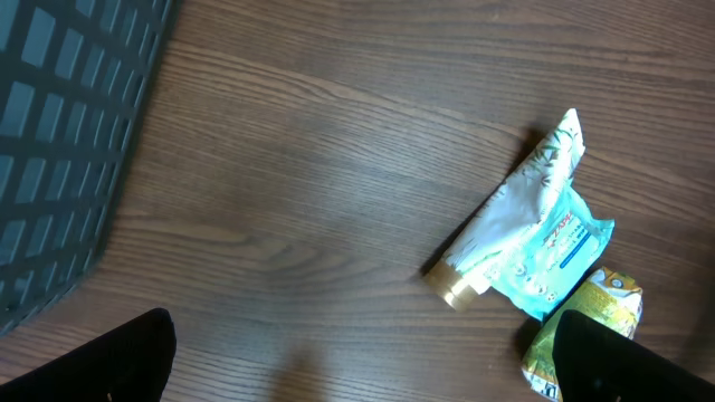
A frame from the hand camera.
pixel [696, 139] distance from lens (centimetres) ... 38.6
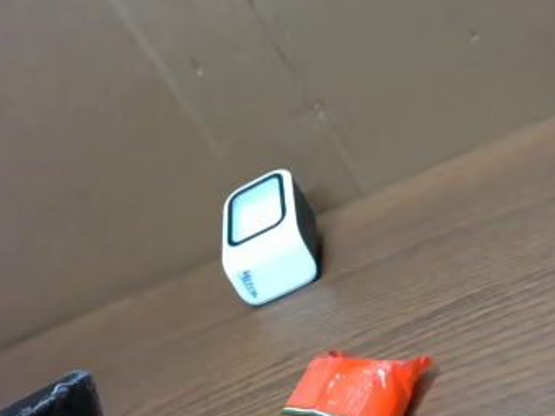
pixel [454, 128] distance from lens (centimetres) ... 59.6
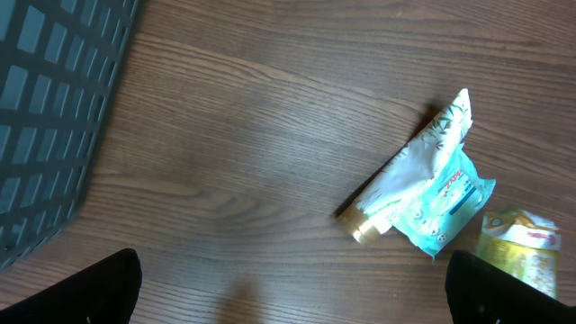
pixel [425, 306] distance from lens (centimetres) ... 38.1
